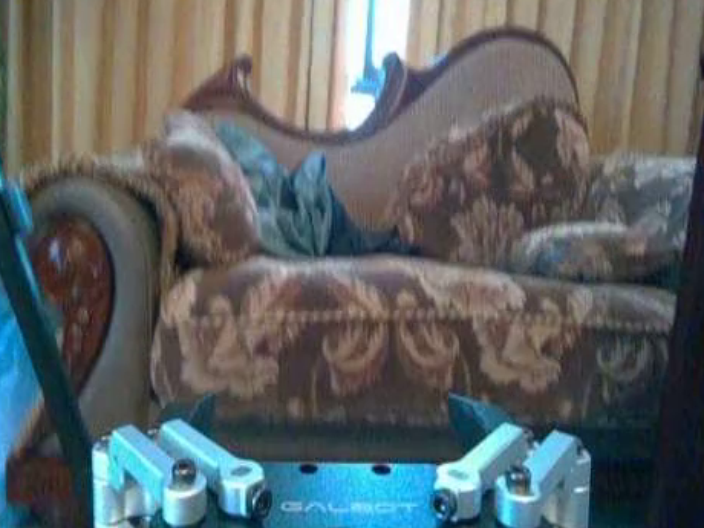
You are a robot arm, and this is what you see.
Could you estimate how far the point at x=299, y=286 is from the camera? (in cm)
103
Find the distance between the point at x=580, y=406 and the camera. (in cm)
112
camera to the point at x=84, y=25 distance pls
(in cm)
212
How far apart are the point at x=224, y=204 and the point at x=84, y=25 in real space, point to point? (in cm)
155
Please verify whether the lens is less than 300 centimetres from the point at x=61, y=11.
Yes
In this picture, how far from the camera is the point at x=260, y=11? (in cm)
231
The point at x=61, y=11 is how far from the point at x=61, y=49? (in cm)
13
